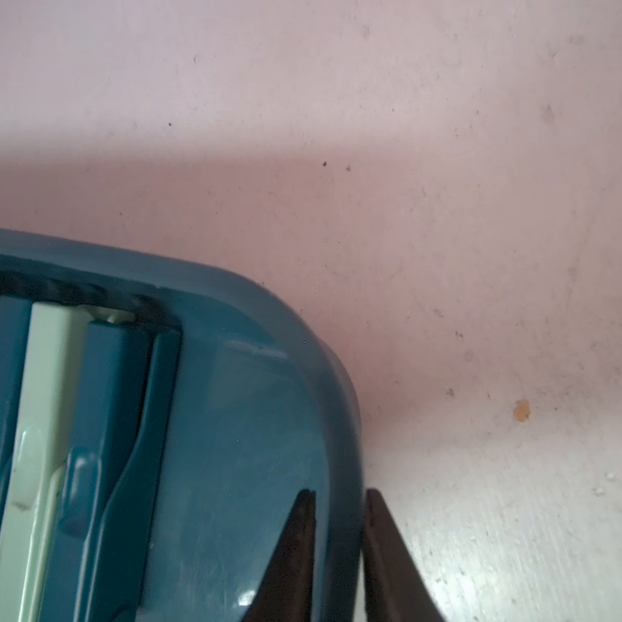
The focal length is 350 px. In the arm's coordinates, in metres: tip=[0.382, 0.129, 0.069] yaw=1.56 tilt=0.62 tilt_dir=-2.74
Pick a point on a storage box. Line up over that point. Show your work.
Storage box: at (233, 458)
Where the gripper would land: (377, 452)
Error right in the picture ≈ -0.067 m
Error up in the picture ≈ -0.007 m
Picture right, in the arm's axes = (cos(yaw), sin(yaw)) = (cos(1.56), sin(1.56)) = (0.011, 1.000)
Picture up, in the arm's axes = (-sin(yaw), cos(yaw)) = (-1.000, 0.011)
Move = error right × picture right + error up × picture up = -0.067 × (0.011, 1.000) + (-0.007) × (-1.000, 0.011) = (0.006, -0.067) m
New position = tip + move = (0.382, 0.129) + (0.006, -0.067) = (0.388, 0.062) m
Length of the move = √(0.006² + (-0.067)²) = 0.067 m
Lined up to begin with (within 0.02 m)? 0.067 ≥ 0.02, so no
